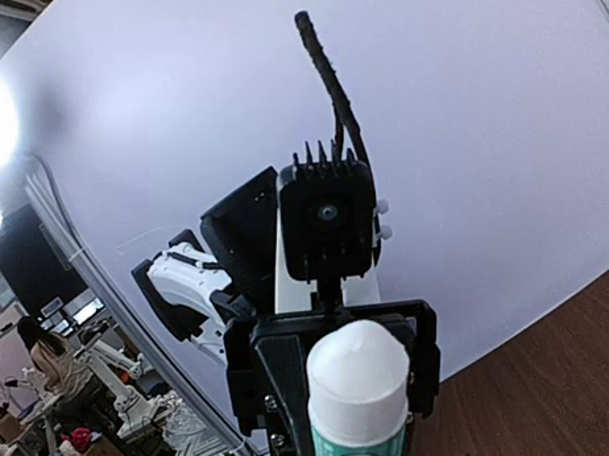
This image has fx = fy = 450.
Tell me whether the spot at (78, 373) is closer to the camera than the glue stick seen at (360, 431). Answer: No.
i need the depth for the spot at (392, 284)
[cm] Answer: About 71.9 cm.
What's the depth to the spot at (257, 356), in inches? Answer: About 7.2 in.
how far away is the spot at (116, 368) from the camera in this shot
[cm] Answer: About 131.2 cm.
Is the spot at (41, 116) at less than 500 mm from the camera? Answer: No.
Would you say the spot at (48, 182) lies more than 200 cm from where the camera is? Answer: No.
